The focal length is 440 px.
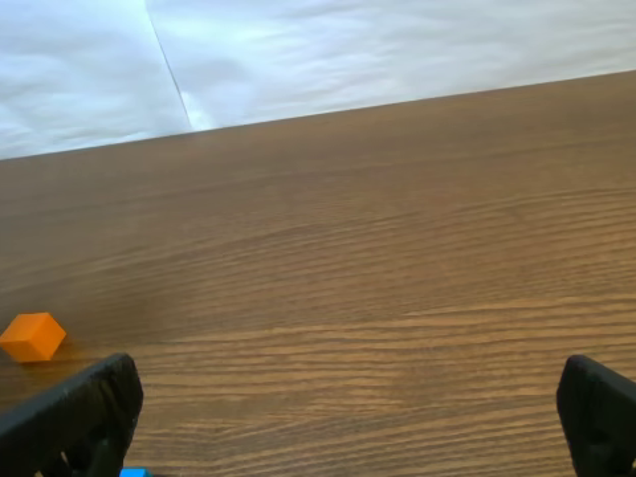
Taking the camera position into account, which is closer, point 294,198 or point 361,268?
point 361,268

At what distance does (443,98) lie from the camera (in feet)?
1.955

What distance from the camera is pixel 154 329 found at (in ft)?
1.145

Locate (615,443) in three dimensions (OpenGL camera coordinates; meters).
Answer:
(0.053, -0.037, -0.073)

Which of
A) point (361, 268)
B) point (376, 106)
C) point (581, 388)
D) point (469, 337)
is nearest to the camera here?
point (581, 388)

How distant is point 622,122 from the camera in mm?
469

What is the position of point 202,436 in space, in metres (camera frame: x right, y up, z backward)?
(-0.070, -0.120, -0.266)

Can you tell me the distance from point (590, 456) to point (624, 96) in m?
0.591

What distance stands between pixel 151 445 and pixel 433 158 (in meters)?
0.379

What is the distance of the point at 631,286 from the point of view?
0.969ft

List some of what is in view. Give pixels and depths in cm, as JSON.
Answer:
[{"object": "plain white sheet", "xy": [388, 48], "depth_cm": 56.4}]

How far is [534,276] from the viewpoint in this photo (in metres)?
0.320

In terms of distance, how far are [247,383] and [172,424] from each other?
51 millimetres

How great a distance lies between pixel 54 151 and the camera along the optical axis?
681mm

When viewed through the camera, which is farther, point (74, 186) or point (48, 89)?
point (48, 89)

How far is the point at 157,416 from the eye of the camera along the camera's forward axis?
284 millimetres

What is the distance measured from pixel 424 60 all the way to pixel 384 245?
32.2cm

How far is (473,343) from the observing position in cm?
28.3
